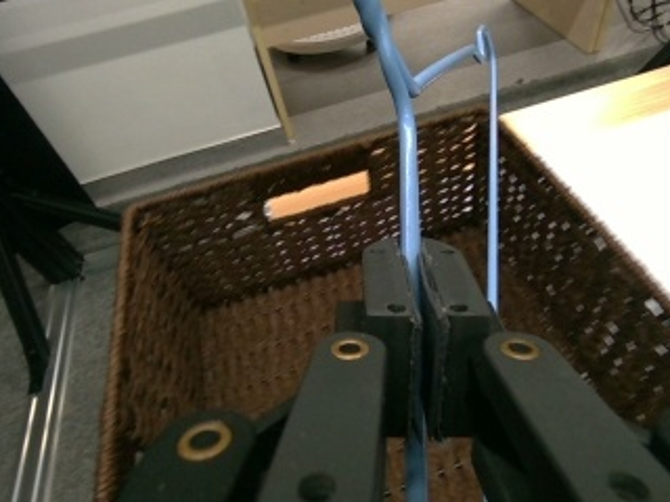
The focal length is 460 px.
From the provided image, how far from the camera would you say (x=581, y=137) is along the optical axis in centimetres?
45.1

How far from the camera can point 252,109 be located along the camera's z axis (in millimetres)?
1403

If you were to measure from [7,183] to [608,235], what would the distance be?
1.304m

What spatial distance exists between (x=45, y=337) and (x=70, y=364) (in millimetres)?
99

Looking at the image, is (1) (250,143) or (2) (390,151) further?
(1) (250,143)

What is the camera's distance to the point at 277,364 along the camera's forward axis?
339mm

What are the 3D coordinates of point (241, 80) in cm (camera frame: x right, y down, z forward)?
(-26.8, -49.4, 133.2)

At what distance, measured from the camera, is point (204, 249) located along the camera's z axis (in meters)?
0.343

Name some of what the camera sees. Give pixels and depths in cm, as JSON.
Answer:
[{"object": "wicker basket", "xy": [233, 272], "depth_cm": 36.6}]

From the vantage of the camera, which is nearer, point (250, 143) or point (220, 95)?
point (220, 95)

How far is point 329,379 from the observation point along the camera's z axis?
65mm

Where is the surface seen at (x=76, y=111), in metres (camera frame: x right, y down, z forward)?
(-0.688, -0.372, 1.250)

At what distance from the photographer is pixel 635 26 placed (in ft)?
5.323

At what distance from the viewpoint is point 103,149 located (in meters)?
1.345

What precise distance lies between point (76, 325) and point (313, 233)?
3.849 ft

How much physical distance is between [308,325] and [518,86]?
4.764ft

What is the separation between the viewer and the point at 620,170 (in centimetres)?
41.2

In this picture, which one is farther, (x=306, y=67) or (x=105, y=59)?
(x=306, y=67)
